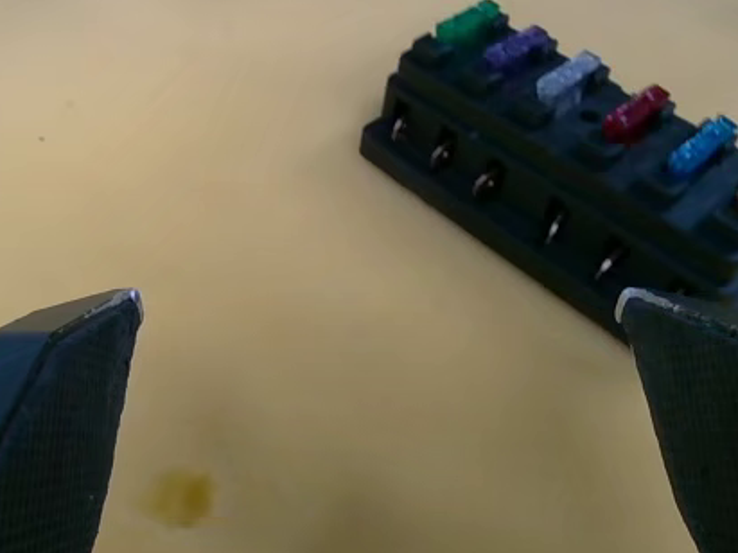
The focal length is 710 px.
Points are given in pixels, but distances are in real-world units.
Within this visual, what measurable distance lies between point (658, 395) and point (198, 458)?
0.246 ft

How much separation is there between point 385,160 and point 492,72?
0.03 metres

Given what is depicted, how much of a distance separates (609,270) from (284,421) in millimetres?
77

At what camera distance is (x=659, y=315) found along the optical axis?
0.310 feet

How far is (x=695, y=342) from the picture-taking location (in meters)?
0.09

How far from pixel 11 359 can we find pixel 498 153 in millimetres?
120

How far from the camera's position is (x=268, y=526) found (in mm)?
118

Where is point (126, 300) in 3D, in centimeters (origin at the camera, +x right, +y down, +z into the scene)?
(-3.2, 0.3, 9.2)

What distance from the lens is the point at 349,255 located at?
16.5 cm

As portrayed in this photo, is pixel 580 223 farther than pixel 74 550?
Yes

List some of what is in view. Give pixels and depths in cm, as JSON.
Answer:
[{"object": "fuse box", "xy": [580, 198], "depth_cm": 15.3}]

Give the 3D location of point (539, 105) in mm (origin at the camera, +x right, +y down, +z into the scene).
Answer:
(38, -38, 159)

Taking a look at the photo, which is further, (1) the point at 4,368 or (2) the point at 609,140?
(2) the point at 609,140

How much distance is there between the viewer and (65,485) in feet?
0.23

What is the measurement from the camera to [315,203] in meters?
0.17

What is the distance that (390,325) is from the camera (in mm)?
152

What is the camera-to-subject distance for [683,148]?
0.15m

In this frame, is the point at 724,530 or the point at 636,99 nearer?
the point at 724,530
